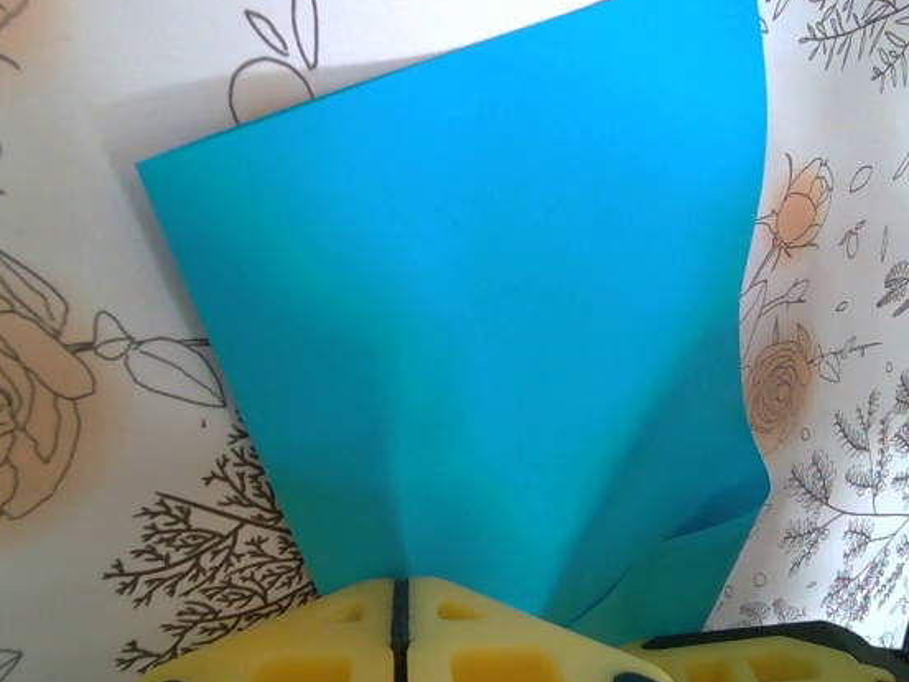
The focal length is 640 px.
I need to move sideways to line up with the teal paper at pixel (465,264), and the move is 8 millimeters right.
To be level with the teal paper, the gripper must still advance 12 millimeters.
Relative to where the jaws point in the wrist view, the teal paper is 48 millimeters up.
